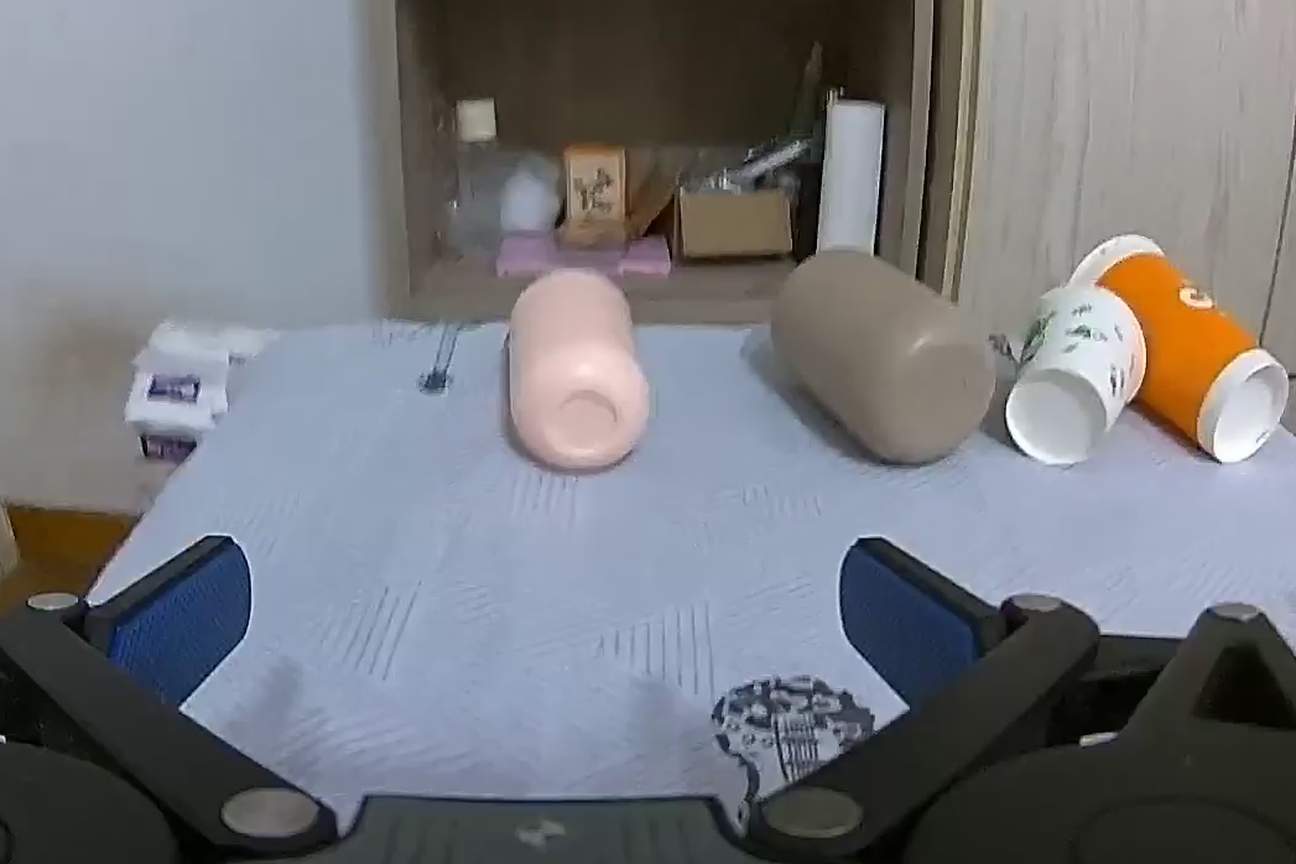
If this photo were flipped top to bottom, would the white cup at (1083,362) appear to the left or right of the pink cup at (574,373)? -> right
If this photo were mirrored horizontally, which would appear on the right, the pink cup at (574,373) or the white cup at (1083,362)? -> the pink cup
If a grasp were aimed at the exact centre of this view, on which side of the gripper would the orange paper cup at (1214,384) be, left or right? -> right
